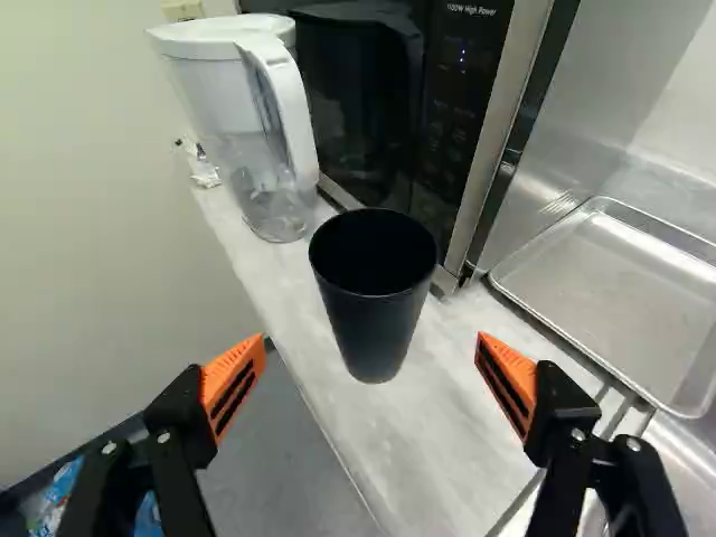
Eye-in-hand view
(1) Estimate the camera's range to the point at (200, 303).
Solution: About 89.2 centimetres from the camera.
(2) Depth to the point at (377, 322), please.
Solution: It's 17.9 centimetres away.
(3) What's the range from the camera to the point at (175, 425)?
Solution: Around 10.5 centimetres.
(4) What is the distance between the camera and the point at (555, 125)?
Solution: The depth is 20.8 centimetres.
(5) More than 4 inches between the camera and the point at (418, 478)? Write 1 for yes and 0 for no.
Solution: 1
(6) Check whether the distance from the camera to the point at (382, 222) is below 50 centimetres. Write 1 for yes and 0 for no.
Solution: 1
